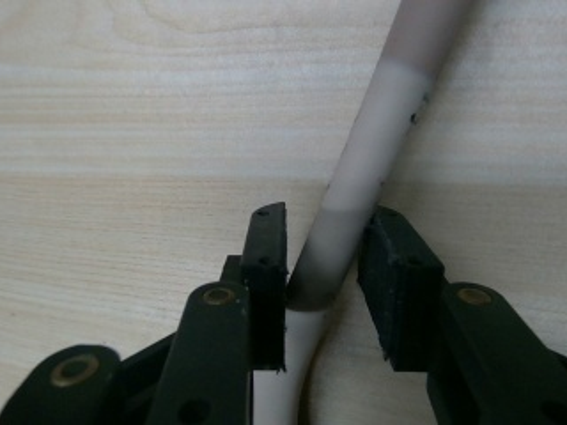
### Between point (84,342) and point (461,337), which is at greater depth?
A) point (461,337)
B) point (84,342)
B) point (84,342)

### How far away from the viewer does point (243,310) sit?
A) 66 mm
B) 356 mm
C) 203 mm
D) 116 mm
A) 66 mm

### Quick one: depth of point (429,291)?
A) 45 mm
B) 70 mm
B) 70 mm

### Say whether point (550,29) sits closer to the lens than point (410,316) does.
A) Yes
B) No
B) No

### Report the depth value at point (431,30).
A) 53 mm
B) 75 mm
B) 75 mm

